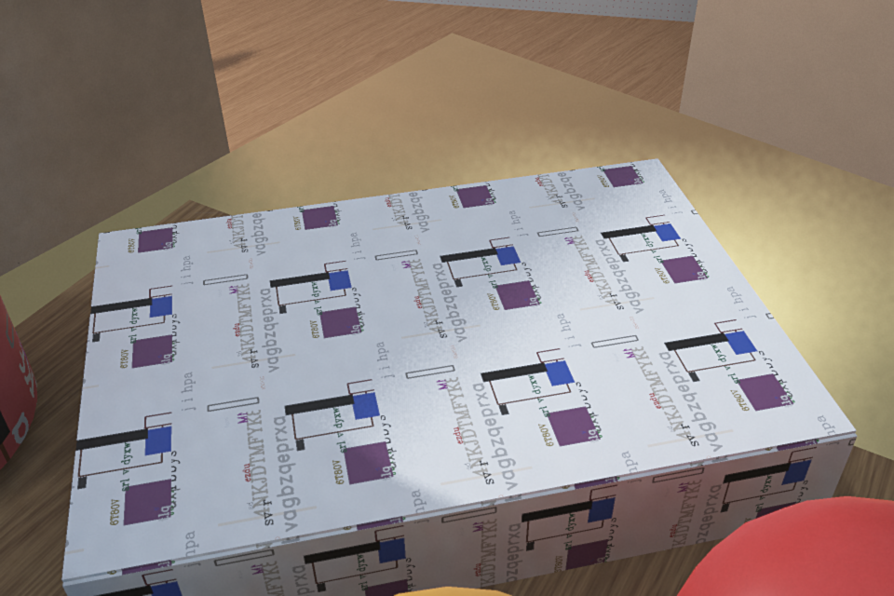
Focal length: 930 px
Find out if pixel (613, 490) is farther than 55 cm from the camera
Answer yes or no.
no

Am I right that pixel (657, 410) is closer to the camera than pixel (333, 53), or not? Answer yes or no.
yes

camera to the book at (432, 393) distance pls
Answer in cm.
about 24.6 cm

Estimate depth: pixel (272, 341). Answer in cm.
about 26.2 cm

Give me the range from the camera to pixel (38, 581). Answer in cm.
about 24.4 cm

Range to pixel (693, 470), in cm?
about 22.8 cm

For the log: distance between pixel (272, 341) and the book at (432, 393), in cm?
about 5.0 cm

